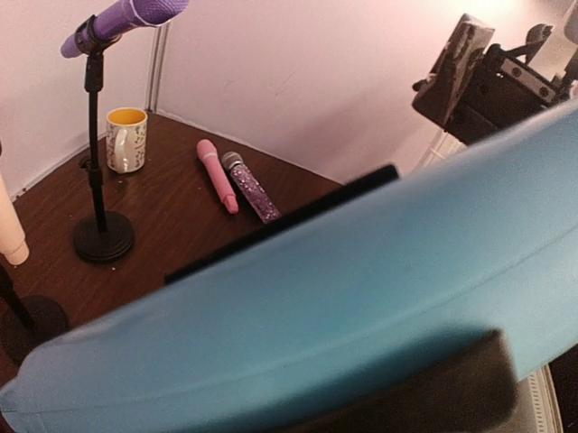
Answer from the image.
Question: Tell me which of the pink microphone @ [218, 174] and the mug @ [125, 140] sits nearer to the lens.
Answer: mug

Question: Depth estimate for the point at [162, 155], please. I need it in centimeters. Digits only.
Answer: 66.6

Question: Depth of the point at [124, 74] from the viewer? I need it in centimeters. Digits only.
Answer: 65.3

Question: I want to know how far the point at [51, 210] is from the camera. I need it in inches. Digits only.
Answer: 17.3

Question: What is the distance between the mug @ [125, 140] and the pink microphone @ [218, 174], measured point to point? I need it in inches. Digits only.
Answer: 8.3

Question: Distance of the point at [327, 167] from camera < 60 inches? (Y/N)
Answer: Y

